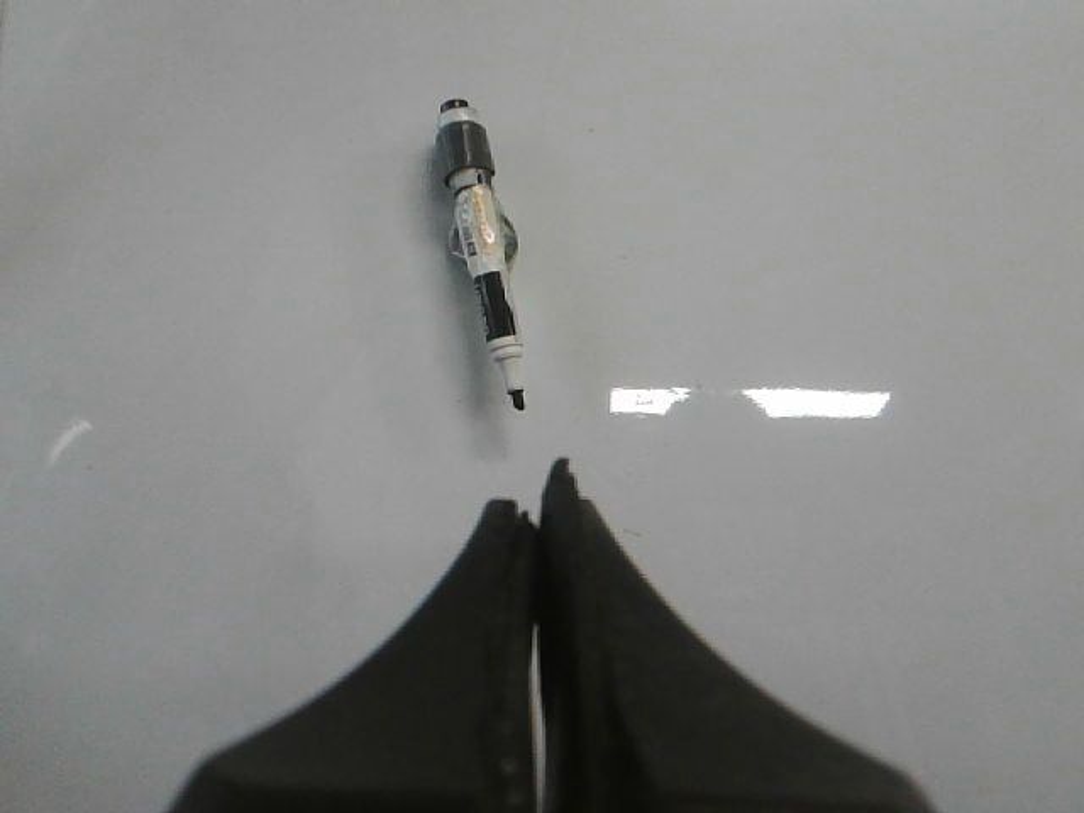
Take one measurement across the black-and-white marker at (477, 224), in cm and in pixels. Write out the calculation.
Real span ≈ 12.3 cm
Endpoints: (442, 103), (520, 368)
Span in pixels = √((520 − 442)² + (368 − 103)²) = 276 px
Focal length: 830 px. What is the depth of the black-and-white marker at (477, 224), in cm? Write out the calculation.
Distance from the camera = focal length × real span / span in pixels = 830 × 12.3 / 276 = 37.0 cm
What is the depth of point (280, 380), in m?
0.37
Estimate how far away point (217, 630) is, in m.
0.36
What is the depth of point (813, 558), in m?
0.36
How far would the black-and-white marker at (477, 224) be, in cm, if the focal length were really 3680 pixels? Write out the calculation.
Distance from the camera = focal length × real span / span in pixels = 3680 × 12.3 / 276 = 164.0 cm
